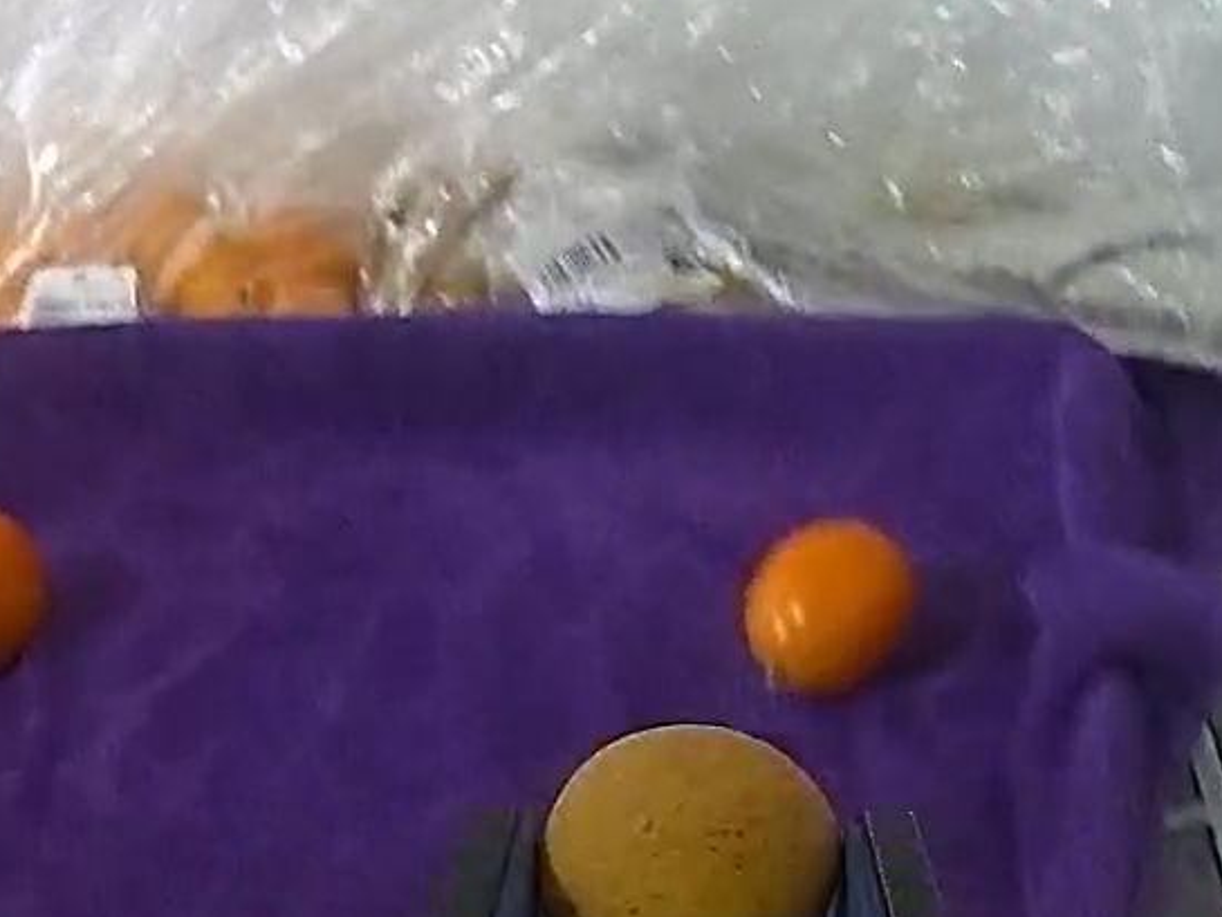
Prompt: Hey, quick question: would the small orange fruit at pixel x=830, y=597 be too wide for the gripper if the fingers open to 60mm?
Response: No

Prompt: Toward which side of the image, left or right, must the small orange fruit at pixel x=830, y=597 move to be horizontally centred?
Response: Left

